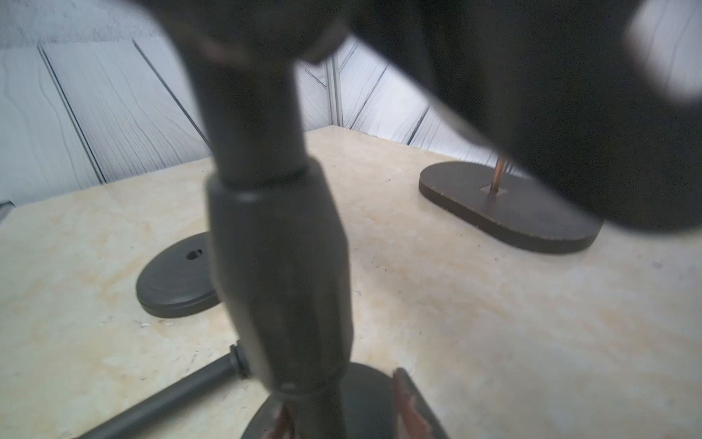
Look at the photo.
Question: If the hand sits mid-frame, which side of it, left or right, has more room to spare because of the disc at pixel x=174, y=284?
[A] left
[B] right
Answer: [B]

Question: Where would you grab the disc, its left or right side, to pull it in toward the middle of the image?
[A] left
[B] right
Answer: [B]

